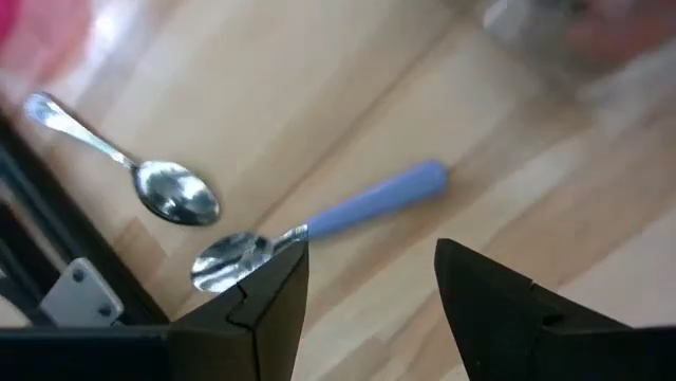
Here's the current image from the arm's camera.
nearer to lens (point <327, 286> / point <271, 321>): point <271, 321>
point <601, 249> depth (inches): 6.7
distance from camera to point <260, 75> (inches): 8.2
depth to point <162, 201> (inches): 8.9
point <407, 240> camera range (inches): 7.7
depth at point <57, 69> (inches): 9.8
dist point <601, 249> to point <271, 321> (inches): 7.0
